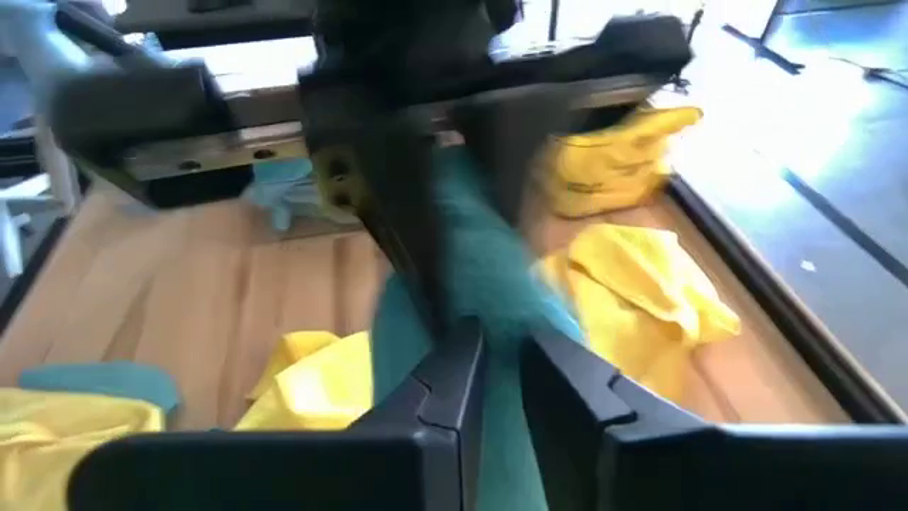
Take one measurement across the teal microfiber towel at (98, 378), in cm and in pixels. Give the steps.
Actual size ≈ 12.9 cm
Endpoints: (35, 367), (179, 393)
Size in the image = √((179 - 35)² + (393 - 367)²) = 146 px
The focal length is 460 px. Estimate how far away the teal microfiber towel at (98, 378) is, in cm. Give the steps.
Distance = focal length · actual size / size in the image = 460 · 12.9 / 146 = 40.6 cm
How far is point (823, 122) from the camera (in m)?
2.27
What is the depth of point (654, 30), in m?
0.14
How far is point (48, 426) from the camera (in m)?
0.34
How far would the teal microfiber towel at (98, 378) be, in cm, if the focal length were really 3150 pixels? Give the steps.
Distance = focal length · actual size / size in the image = 3150 · 12.9 / 146 = 278.3 cm
